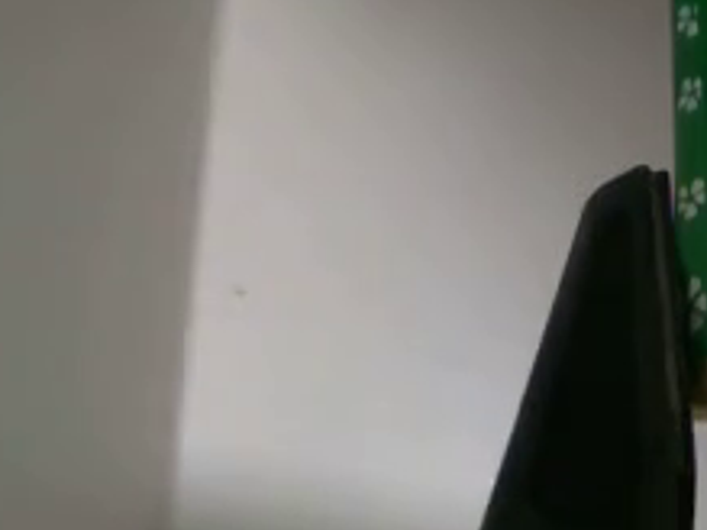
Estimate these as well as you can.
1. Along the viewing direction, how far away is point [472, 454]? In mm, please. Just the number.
249
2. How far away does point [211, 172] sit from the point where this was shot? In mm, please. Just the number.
248
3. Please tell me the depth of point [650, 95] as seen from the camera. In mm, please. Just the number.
211
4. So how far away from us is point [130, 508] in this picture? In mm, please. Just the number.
267
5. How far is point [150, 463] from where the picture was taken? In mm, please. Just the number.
267
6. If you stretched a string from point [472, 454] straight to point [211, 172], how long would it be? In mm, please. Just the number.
87
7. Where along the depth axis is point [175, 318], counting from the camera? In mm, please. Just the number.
258
